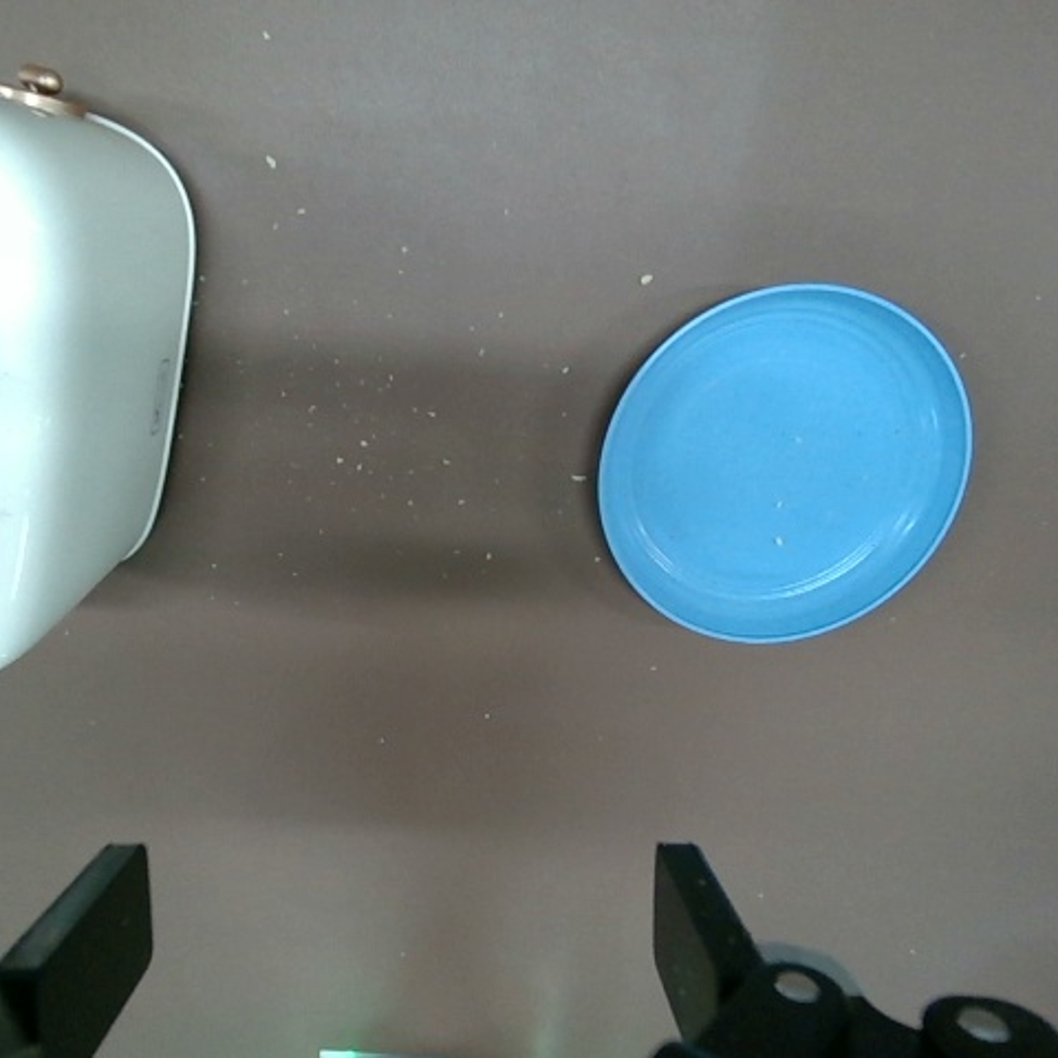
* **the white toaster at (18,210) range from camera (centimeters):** 28
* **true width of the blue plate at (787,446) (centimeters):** 20
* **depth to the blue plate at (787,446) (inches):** 18
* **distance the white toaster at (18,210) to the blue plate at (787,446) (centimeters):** 38
